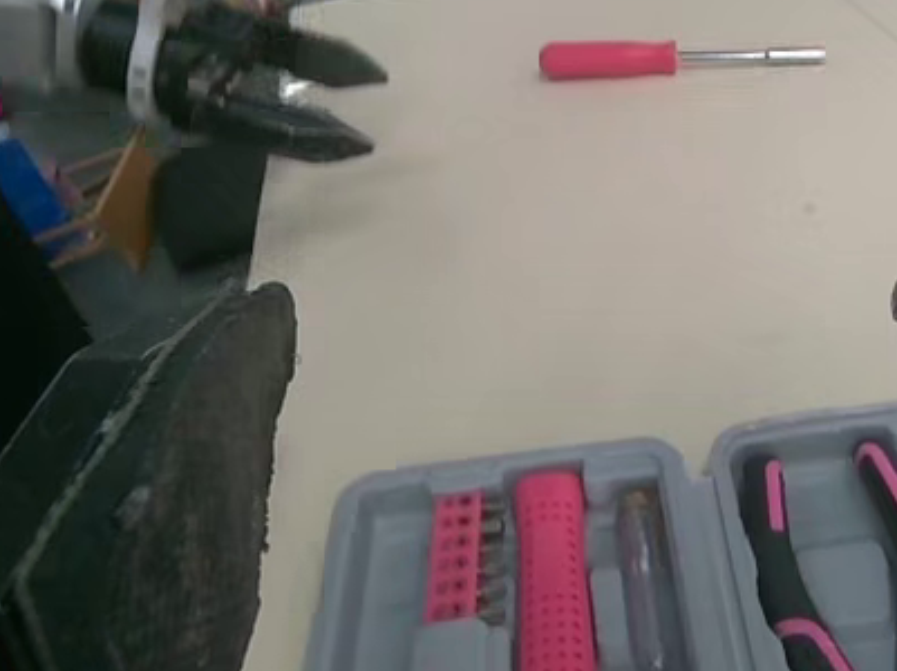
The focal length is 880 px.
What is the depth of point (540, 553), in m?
0.27
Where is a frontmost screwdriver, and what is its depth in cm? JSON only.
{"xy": [567, 61], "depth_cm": 55.0}
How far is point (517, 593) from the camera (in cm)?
27.0
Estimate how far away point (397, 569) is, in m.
0.29
